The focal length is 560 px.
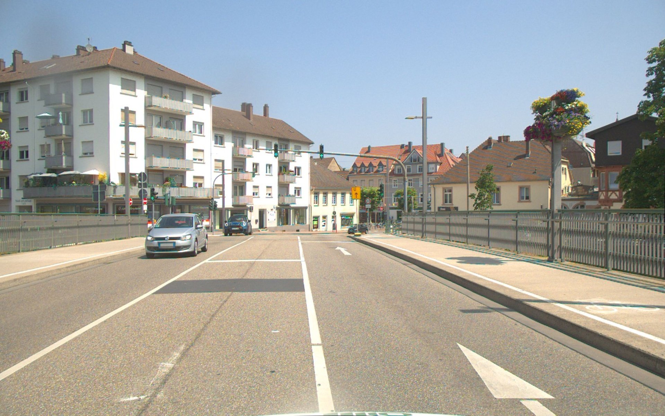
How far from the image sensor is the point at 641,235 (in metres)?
11.0

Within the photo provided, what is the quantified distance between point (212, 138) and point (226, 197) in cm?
747

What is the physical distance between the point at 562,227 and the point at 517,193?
56.1 meters

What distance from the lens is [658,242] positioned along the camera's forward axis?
10.5 meters

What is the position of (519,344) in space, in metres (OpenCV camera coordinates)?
(2.10, 1.53, 6.46)

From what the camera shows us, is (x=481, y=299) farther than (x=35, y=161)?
No

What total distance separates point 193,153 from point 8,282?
5051 cm

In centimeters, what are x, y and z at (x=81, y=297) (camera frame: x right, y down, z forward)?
(-464, 160, 1013)

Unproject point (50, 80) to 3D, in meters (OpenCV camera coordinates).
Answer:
(-28.52, -11.70, 55.41)

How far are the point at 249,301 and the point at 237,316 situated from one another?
1.23 meters

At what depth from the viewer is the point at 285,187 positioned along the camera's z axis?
77692mm

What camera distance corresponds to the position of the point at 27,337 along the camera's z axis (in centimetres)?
688

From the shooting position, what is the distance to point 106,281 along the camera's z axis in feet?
41.0

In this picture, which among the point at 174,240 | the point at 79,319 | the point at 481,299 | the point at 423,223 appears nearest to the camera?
the point at 79,319

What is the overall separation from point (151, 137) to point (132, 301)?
48.3 m

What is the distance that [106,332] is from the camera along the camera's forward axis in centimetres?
708

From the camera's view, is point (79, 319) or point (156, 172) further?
point (156, 172)

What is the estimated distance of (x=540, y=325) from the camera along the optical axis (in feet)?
24.7

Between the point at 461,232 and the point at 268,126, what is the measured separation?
192 ft

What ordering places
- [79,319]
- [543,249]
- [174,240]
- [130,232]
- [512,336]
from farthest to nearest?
[130,232]
[174,240]
[543,249]
[79,319]
[512,336]

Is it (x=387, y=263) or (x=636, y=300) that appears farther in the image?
(x=387, y=263)

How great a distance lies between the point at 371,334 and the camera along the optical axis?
7.01 m

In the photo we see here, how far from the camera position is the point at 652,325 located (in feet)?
22.2
